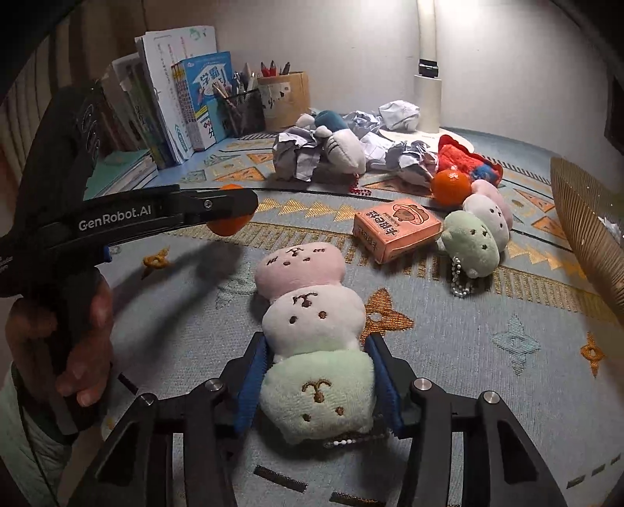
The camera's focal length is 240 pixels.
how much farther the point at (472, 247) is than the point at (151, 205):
5 centimeters.
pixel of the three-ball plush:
(312, 332)
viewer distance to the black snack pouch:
No black snack pouch visible.
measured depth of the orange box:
16 centimeters.
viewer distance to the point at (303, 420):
8 centimeters.
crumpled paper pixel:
(298, 156)
